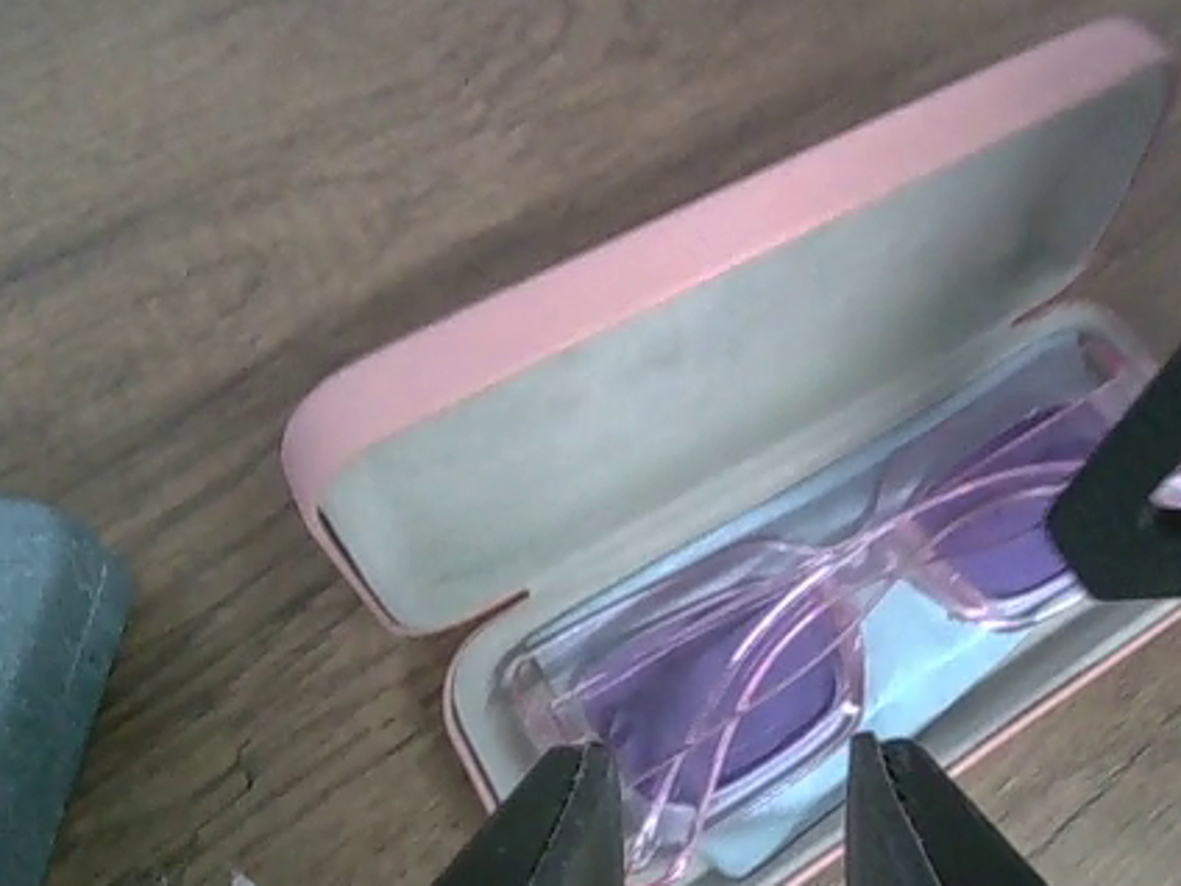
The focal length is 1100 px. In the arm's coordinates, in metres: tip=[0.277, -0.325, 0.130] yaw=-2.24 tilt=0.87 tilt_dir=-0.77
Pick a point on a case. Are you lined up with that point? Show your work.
Case: pixel (491, 469)
Where the gripper would land, going straight down: (667, 855)
Gap right in the picture ≈ -0.031 m
Gap up in the picture ≈ 0.053 m
Picture right, in the arm's axes = (cos(yaw), sin(yaw)) = (cos(-2.24), sin(-2.24)) = (-0.620, -0.784)
Picture up, in the arm's axes = (-sin(yaw), cos(yaw)) = (0.784, -0.620)
Move = gap right × picture right + gap up × picture up = -0.031 × (-0.620, -0.784) + 0.053 × (0.784, -0.620) = (0.061, -0.009) m
Target = tip + move = (0.277, -0.325) + (0.061, -0.009) = (0.338, -0.334) m
Length of the move = √(0.061² + (-0.009)²) = 0.062 m
Lined up (within 0.02 m)? 0.062 ≥ 0.02, so no
